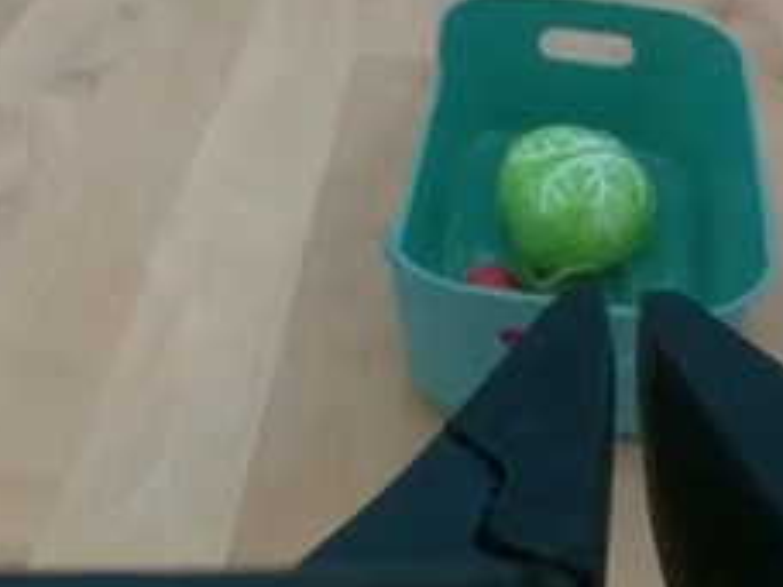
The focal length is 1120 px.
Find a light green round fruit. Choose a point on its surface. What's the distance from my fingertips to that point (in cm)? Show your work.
Where the fingertips would meet: pixel (633, 350), depth: about 11.0 cm
Light green round fruit: pixel (578, 200), depth: about 32.7 cm
Forward = object depth - fingertip depth = 32.7 - 11.0 = 21.7 cm
Right of the fingertips: about 0.4 cm
Down from the fingertips: about -0.6 cm
Straight-line distance = sqrt(forward^2 + right^2 + down^2) = sqrt(21.7^2 + 0.4^2 + (-0.6)^2) = 21.7 cm
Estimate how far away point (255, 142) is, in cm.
40.0
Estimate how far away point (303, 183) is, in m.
0.385
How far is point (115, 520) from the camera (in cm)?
27.3
